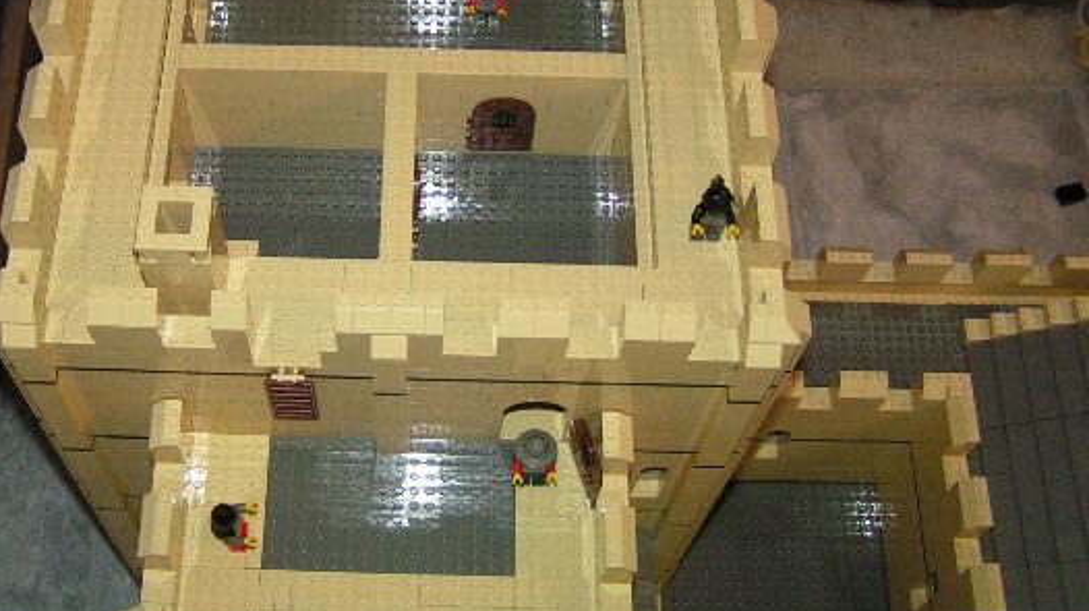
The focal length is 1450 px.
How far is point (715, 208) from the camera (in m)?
0.691
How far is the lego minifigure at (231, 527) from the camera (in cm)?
72.5
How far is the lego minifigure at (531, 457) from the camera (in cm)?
74.0
